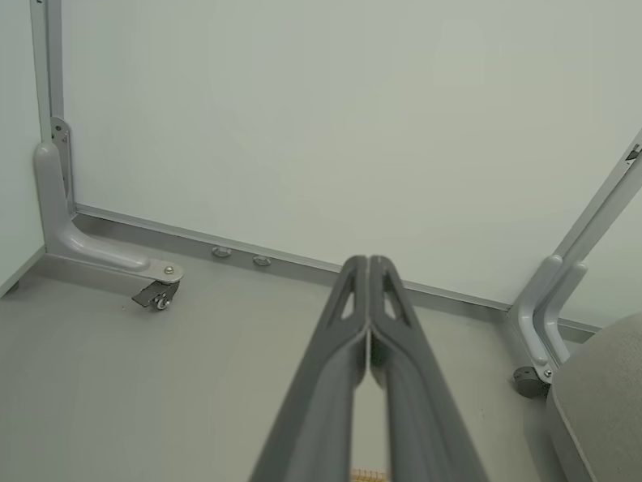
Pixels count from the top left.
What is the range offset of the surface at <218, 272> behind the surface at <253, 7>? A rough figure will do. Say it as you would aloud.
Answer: twenty-five centimetres
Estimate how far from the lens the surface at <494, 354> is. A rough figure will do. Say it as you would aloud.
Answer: eighty-three centimetres
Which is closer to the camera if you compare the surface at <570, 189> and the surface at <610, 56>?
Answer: the surface at <610, 56>
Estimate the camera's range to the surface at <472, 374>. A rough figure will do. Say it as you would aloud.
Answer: seventy-six centimetres
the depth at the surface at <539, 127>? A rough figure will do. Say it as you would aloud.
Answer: sixty-four centimetres
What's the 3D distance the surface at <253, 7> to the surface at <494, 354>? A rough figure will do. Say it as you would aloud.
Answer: seventy-eight centimetres
